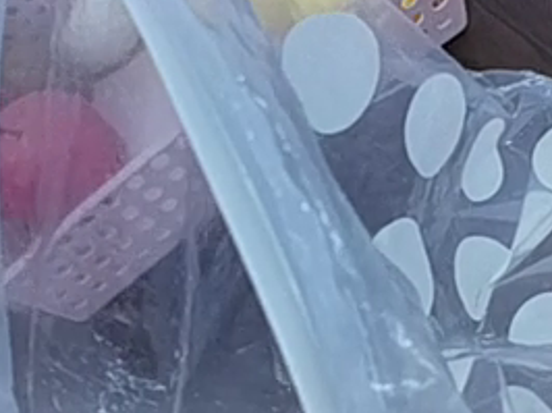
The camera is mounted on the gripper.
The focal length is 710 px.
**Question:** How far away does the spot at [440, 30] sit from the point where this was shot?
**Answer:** roughly 34.3 cm

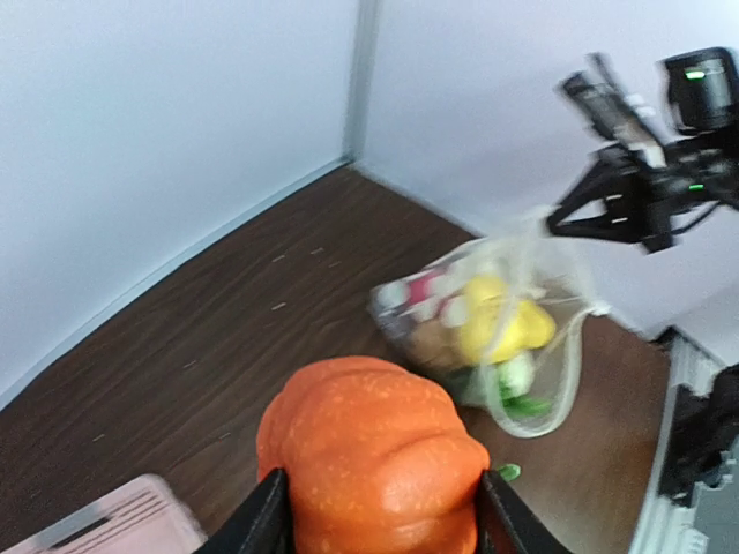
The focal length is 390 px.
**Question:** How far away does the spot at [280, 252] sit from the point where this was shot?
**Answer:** roughly 56.2 cm

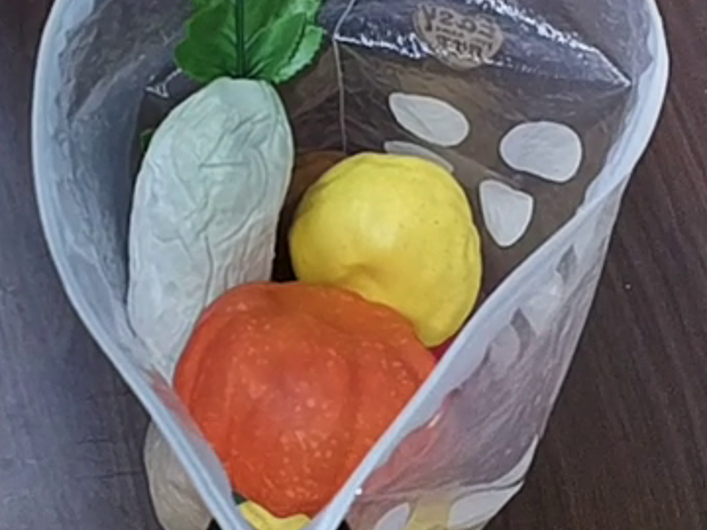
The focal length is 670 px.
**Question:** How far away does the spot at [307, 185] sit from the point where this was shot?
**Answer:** roughly 23.8 cm

